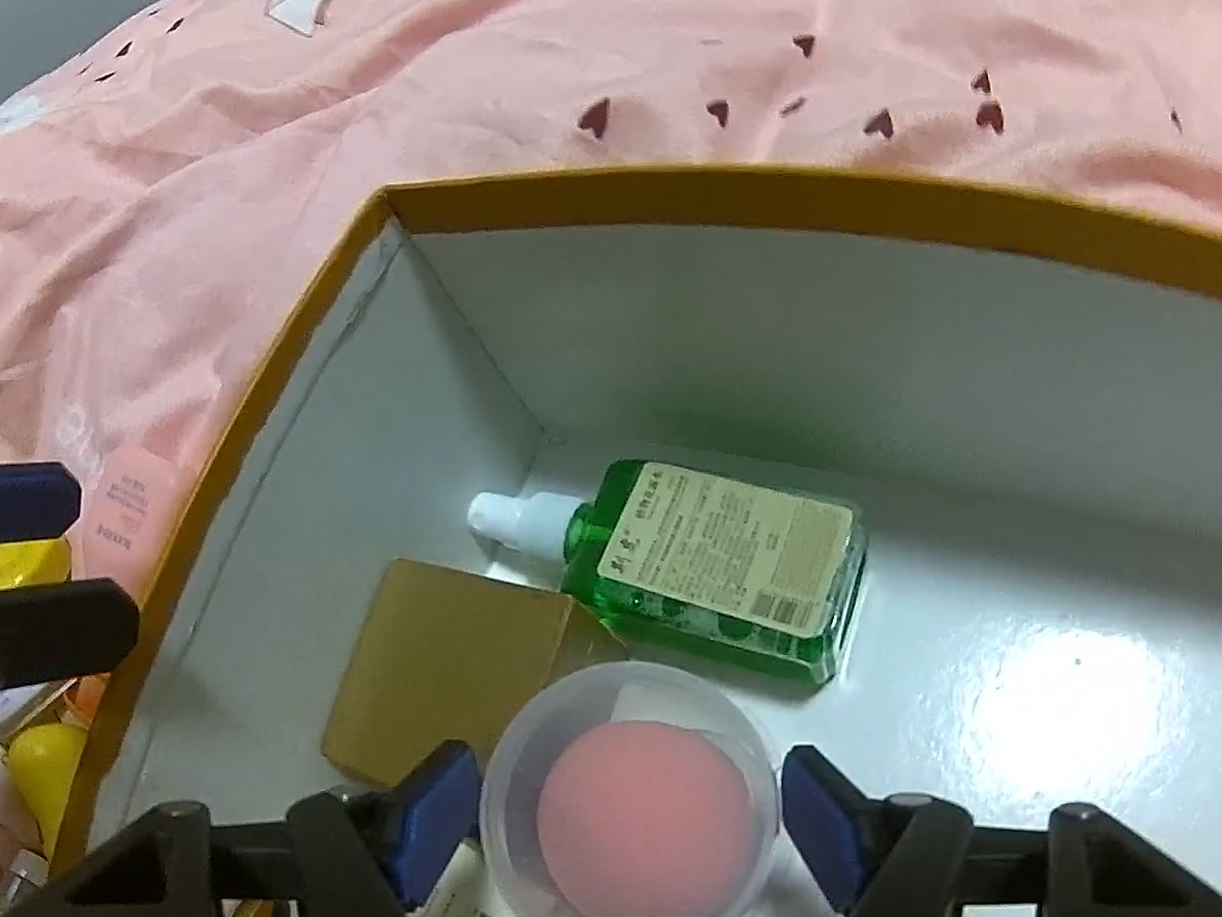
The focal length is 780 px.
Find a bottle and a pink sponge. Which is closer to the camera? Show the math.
Bottle: at (721, 567), depth ≈ 19.8 cm
Pink sponge: at (646, 810), depth ≈ 12.2 cm
Depths: 12.2 < 19.8
Answer: pink sponge
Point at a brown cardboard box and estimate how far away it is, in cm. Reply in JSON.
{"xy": [456, 652], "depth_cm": 19.1}
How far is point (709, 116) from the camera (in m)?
0.24
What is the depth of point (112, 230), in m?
0.26
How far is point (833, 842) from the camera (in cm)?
10.5
